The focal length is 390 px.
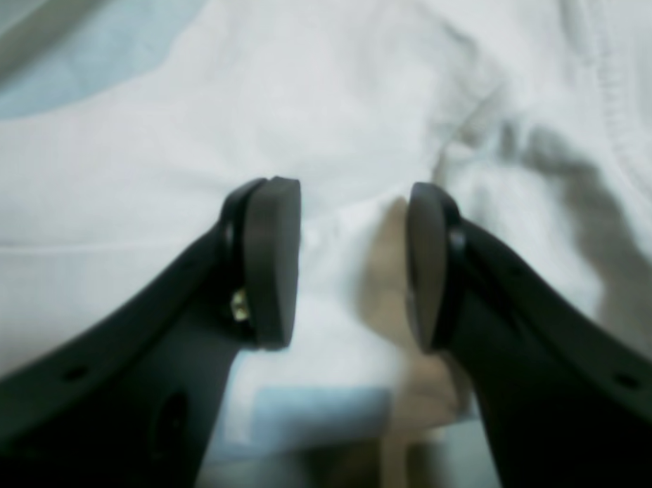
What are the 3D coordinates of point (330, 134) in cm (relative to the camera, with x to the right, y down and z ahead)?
(0.2, -3.3, 11.7)

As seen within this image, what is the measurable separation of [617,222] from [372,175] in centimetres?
7.3

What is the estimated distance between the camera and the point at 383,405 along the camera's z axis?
100mm

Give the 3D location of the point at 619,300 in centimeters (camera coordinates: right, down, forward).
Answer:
(8.6, 1.6, 10.7)

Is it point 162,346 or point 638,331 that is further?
point 638,331

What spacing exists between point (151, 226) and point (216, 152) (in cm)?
2.9

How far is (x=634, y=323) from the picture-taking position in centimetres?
10.5

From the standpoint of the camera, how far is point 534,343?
0.205ft

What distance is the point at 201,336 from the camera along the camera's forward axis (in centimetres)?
7.9

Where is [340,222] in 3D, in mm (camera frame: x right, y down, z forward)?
(4, -6, 112)

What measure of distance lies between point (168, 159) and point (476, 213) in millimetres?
93

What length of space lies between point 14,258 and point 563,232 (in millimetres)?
157

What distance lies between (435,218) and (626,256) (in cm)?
6.4

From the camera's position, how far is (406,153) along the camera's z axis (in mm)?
117

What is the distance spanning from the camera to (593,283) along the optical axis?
109mm

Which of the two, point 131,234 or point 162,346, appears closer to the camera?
point 162,346

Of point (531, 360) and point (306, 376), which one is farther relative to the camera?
point (306, 376)

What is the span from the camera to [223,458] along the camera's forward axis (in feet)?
0.336

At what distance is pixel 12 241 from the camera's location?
0.112 meters

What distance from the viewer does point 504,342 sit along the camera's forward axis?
0.071 metres

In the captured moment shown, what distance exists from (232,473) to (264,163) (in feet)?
0.281
